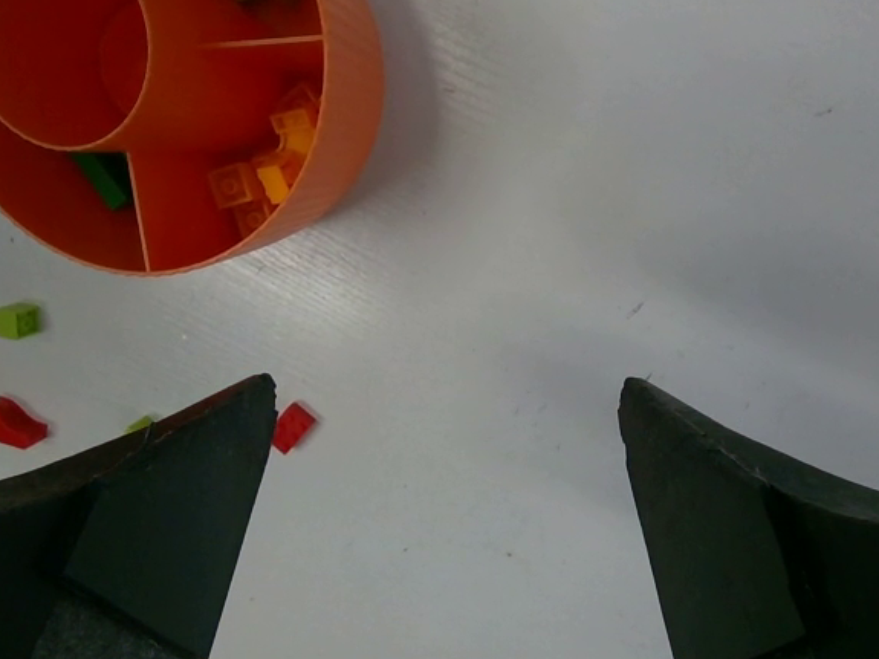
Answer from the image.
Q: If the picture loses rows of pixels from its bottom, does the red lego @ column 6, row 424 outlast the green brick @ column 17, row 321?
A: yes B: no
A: B
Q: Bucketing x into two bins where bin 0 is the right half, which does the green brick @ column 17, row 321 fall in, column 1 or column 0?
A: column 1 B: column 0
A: A
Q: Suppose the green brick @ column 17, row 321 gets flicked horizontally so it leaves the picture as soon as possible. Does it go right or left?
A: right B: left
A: B
